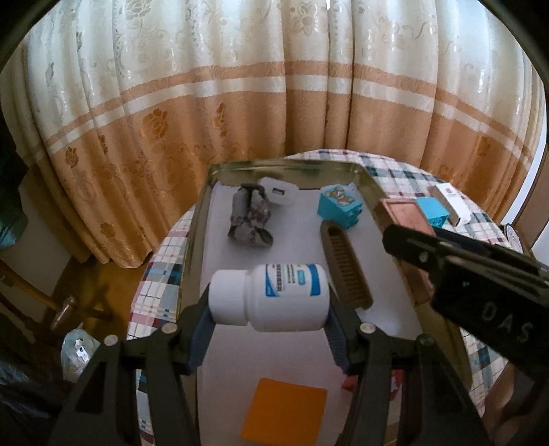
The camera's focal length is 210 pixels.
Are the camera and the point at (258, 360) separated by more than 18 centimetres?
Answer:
No
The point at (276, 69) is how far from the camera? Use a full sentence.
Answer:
The distance between the lens and the point at (276, 69) is 30.1 centimetres.
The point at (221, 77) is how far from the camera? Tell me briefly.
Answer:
The point at (221, 77) is at a depth of 34.0 centimetres.
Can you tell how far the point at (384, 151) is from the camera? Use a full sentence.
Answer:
Measured from the camera, the point at (384, 151) is 38.9 centimetres away.
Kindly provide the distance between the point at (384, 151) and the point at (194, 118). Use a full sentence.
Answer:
The direct distance between the point at (384, 151) and the point at (194, 118) works out to 46.5 centimetres.
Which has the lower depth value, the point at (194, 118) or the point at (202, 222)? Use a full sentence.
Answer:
In the comparison between the point at (194, 118) and the point at (202, 222), the closer to the camera is the point at (202, 222).
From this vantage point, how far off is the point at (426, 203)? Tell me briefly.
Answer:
The point at (426, 203) sits 22.4 centimetres from the camera.
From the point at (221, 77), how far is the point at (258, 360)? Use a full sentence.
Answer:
The point at (221, 77) and the point at (258, 360) are 47.6 centimetres apart.
